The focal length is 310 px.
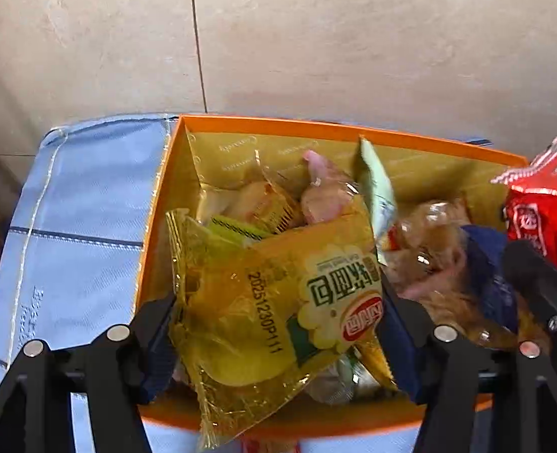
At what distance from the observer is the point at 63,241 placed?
29.3 cm

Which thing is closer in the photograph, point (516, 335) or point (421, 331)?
point (421, 331)

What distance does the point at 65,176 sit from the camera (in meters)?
0.320

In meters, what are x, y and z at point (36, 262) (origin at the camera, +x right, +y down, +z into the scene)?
(-0.283, 0.050, 0.281)

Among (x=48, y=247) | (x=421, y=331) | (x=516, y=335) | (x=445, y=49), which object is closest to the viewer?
(x=421, y=331)

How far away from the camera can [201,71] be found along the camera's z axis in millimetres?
256

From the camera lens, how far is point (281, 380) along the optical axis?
9.0cm

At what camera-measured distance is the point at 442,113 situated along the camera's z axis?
0.946 ft

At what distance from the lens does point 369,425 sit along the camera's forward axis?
0.159 meters

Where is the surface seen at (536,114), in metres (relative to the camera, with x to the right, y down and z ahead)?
(0.317, -0.127, 0.262)

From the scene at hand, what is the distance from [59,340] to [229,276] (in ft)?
0.952

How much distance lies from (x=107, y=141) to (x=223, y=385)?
1.142 ft

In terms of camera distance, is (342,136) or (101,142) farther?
(101,142)

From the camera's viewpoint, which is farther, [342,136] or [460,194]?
[460,194]

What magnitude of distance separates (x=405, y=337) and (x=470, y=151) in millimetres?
228

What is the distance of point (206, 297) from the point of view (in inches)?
3.68

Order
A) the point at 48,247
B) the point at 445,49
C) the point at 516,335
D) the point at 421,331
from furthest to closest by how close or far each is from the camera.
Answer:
1. the point at 48,247
2. the point at 445,49
3. the point at 516,335
4. the point at 421,331

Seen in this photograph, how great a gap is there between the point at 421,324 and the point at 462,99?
0.285 meters

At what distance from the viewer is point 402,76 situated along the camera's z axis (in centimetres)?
24.9

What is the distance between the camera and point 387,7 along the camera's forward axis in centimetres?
18.4

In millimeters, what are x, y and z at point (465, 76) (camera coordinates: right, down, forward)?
(183, -141, 236)

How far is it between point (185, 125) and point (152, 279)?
4.63 inches

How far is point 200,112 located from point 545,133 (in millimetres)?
448
